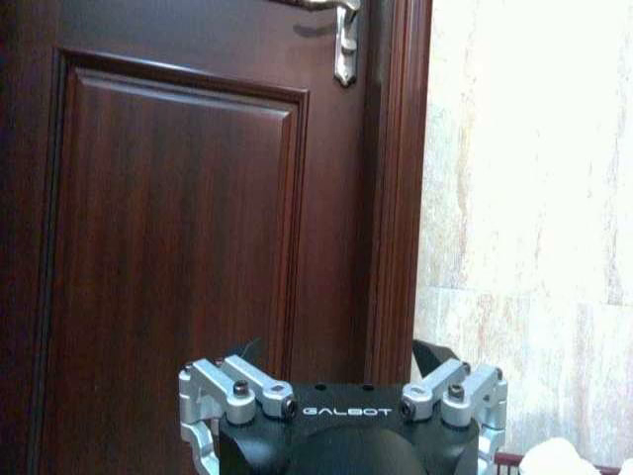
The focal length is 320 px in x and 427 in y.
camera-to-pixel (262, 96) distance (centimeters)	59.7
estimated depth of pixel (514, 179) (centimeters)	57.7
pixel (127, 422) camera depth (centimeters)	56.0
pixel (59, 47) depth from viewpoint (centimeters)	53.6
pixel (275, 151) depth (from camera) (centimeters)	60.2
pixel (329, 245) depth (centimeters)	61.7
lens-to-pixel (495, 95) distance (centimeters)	57.1
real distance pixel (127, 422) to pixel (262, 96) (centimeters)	49.2
